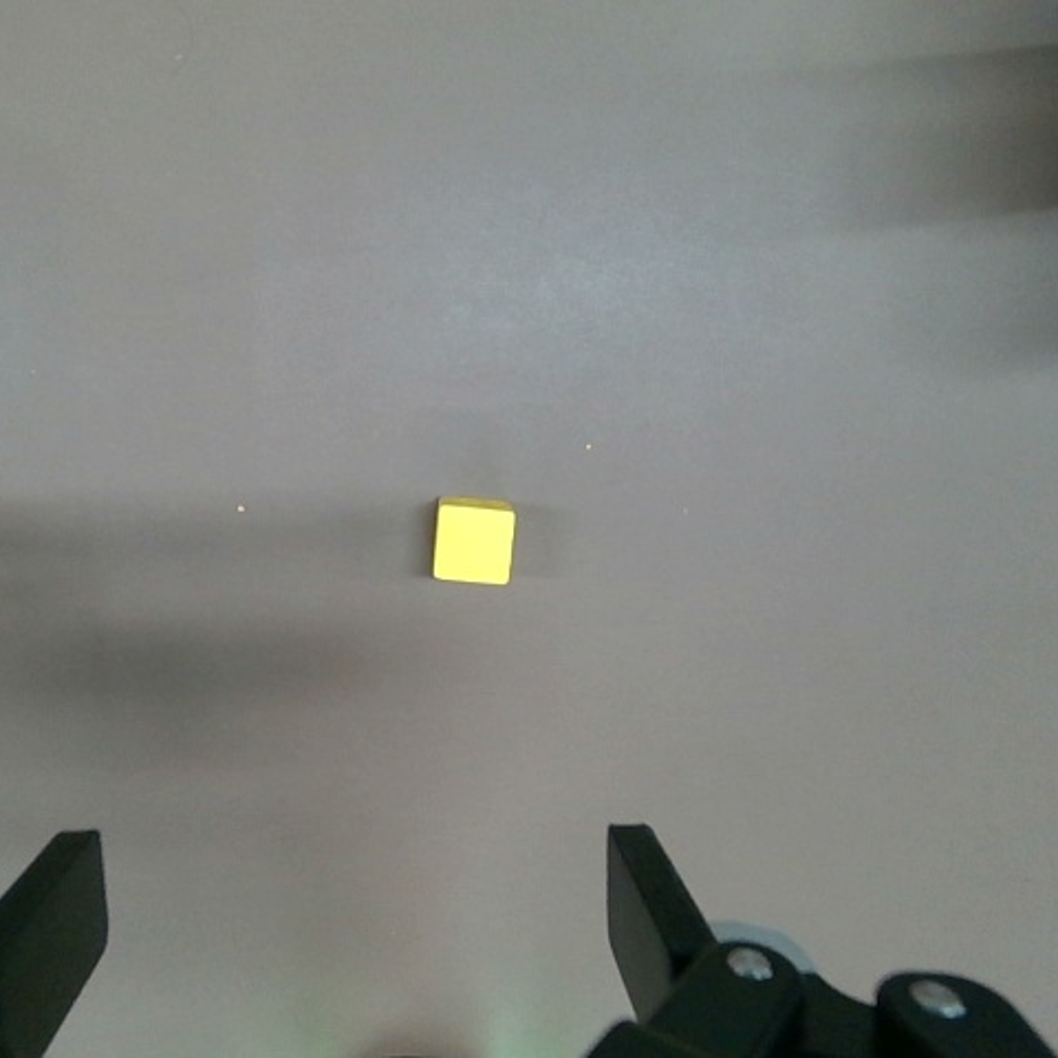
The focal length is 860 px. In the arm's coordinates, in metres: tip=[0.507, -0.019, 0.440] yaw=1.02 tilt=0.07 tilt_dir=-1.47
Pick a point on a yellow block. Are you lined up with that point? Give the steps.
Yellow block: at (474, 549)
Spot straight below the gripper: (425, 517)
Error right in the picture ≈ 0.033 m
Error up in the picture ≈ -0.015 m
Picture right, in the arm's axes = (cos(yaw), sin(yaw)) = (cos(1.02), sin(1.02)) = (0.523, 0.852)
Picture up, in the arm's axes = (-sin(yaw), cos(yaw)) = (-0.852, 0.523)
Move = error right × picture right + error up × picture up = 0.033 × (0.523, 0.852) + (-0.015) × (-0.852, 0.523) = (0.030, 0.020) m
Goal = tip + move = (0.507, -0.019) + (0.030, 0.020) = (0.537, 0.001) m
Length of the move = √(0.030² + 0.020²) = 0.036 m
Lined up (within 0.02 m)? 0.036 ≥ 0.02, so no
